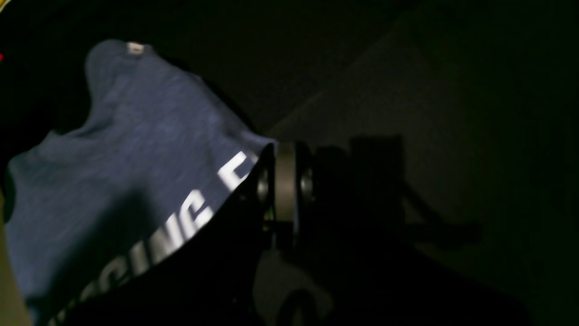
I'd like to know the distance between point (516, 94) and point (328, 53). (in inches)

6.4in

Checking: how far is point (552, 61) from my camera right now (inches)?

8.1in

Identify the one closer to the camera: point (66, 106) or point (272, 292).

Point (272, 292)

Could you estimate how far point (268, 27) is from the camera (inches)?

9.6in

